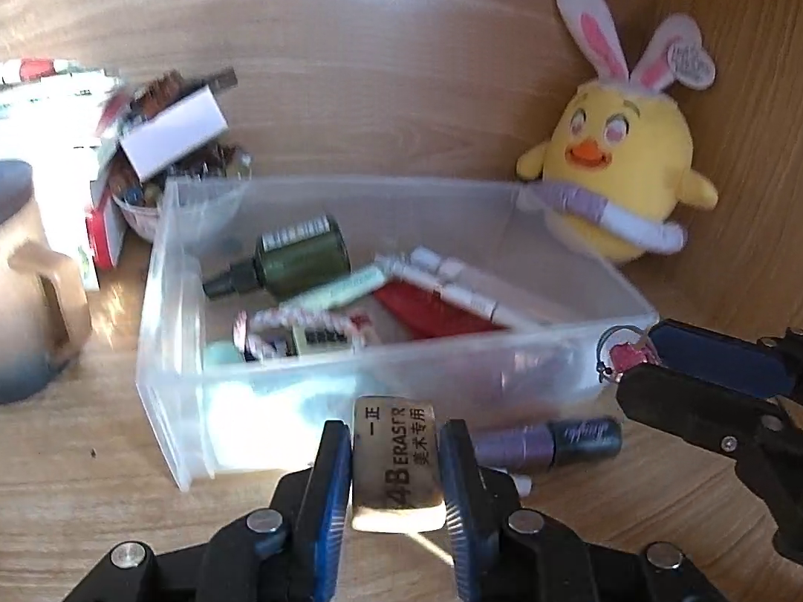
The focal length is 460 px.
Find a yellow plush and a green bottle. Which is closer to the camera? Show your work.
Yellow plush: at (613, 169), depth ≈ 34.4 cm
Green bottle: at (300, 256), depth ≈ 26.7 cm
Comparison: 26.7 < 34.4
Answer: green bottle
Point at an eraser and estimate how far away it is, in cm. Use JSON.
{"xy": [395, 451], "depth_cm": 12.2}
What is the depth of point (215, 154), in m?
0.309
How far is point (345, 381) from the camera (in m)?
0.174
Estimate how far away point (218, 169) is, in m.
0.303
